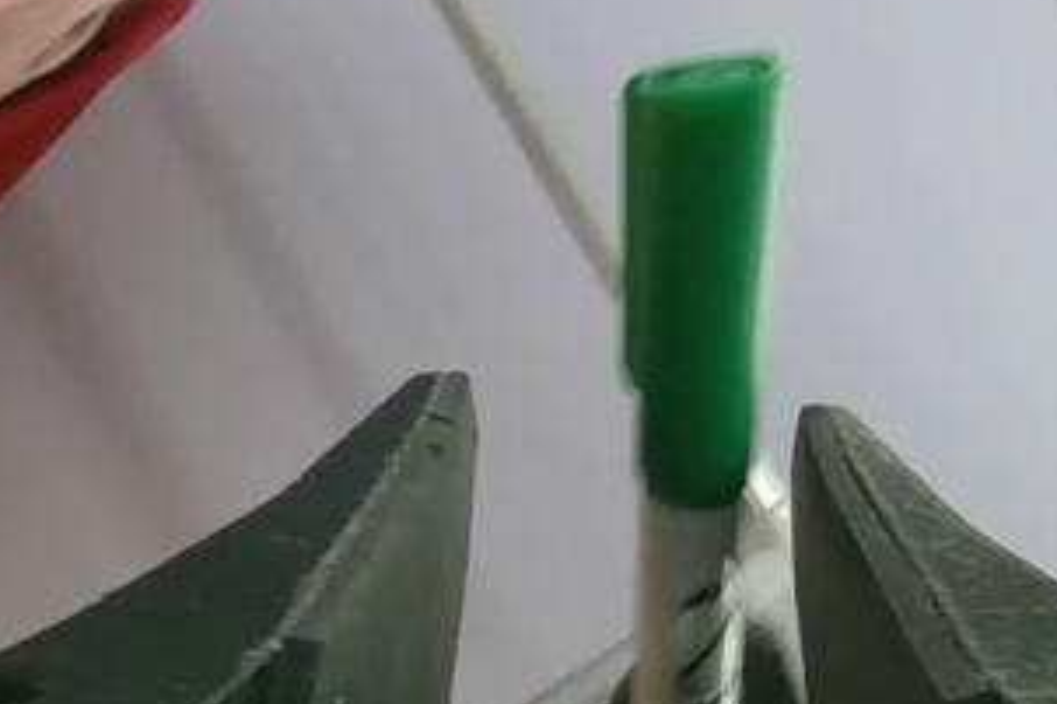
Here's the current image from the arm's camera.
width of the green cap located at (701, 103)? A rough figure will do. Answer: 1 centimeter
